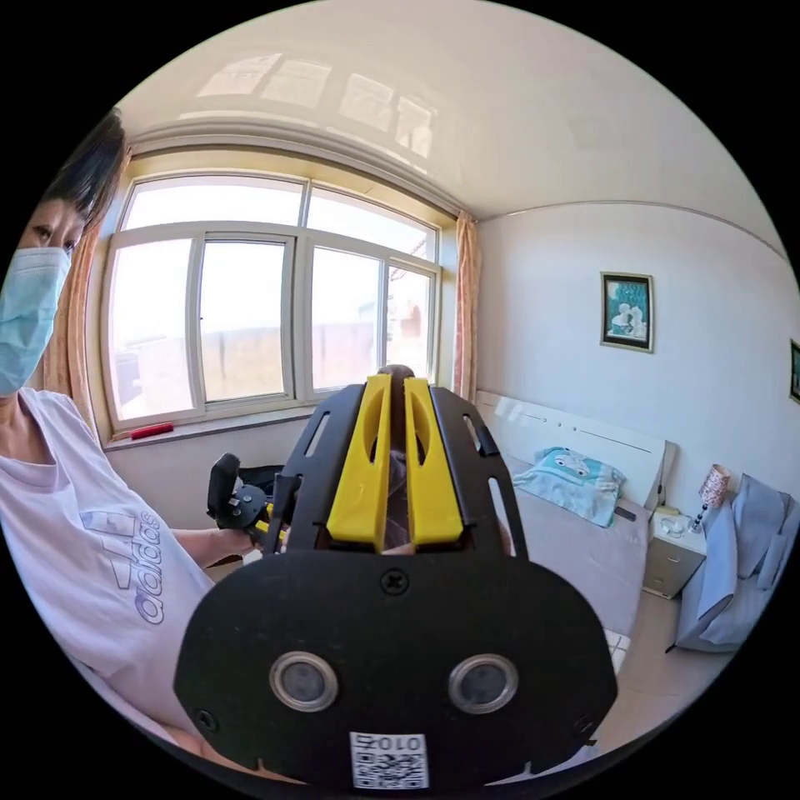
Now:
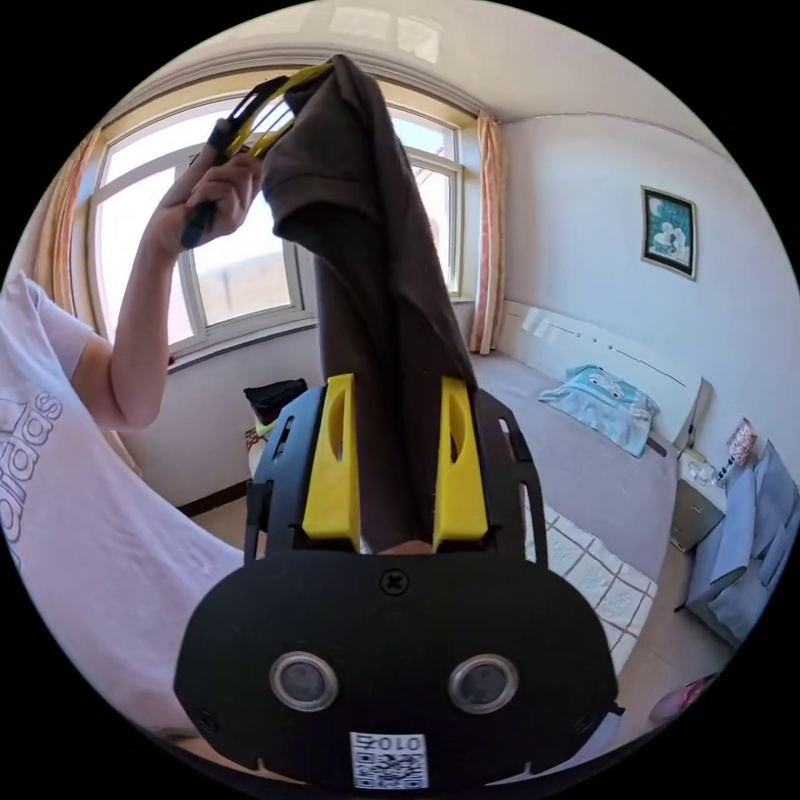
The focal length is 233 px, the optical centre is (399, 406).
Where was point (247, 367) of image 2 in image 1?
[241, 448]
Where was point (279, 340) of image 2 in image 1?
[272, 427]
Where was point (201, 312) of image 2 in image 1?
[202, 386]
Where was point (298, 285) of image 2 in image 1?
[292, 372]
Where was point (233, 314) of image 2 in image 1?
[230, 393]
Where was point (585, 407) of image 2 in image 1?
[552, 487]
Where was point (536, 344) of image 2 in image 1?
[507, 431]
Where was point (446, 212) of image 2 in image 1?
[426, 312]
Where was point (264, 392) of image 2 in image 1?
[256, 475]
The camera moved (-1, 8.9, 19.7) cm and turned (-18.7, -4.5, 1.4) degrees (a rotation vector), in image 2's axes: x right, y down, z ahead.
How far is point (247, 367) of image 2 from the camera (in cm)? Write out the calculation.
Same point in image 1: (241, 448)
Lens distortion: too large to triangulate
Estimated depth ≈ 128.3 cm
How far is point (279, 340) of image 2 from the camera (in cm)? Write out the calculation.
Same point in image 1: (272, 427)
Lens distortion: too large to triangulate
Estimated depth ≈ 133.1 cm
